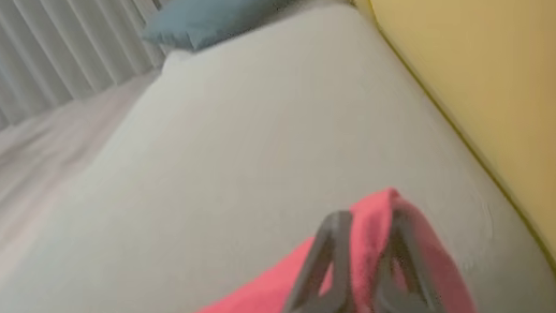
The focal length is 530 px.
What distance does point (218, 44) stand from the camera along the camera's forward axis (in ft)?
4.664

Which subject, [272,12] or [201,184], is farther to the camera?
[272,12]

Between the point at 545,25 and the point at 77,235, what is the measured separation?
1.760 feet

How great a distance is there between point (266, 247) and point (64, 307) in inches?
7.83

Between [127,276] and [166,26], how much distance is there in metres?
1.171

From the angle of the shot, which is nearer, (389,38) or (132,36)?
(389,38)

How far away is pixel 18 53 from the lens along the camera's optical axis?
12.033ft

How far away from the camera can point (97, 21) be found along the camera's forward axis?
11.723 feet

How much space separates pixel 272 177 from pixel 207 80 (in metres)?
0.538

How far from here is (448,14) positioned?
51.1 cm

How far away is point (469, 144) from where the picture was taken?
1.797ft

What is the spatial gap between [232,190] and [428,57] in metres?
0.309

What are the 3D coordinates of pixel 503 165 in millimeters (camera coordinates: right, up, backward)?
(202, -8, -451)

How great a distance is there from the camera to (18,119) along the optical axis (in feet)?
12.636

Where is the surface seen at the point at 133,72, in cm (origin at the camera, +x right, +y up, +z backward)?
(-93.2, 54.9, -368.7)

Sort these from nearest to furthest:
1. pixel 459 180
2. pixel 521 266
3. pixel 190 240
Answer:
pixel 521 266 < pixel 459 180 < pixel 190 240

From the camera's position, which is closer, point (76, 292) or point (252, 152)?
point (76, 292)

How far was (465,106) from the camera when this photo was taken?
0.531m

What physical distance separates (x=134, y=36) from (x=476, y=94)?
3.361 metres

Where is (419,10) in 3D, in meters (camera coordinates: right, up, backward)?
(0.180, 0.187, -0.665)

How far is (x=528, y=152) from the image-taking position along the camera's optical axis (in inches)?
15.19

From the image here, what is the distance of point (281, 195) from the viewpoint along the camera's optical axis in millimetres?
518

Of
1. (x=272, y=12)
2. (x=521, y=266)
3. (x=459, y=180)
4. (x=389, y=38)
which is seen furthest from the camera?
(x=272, y=12)
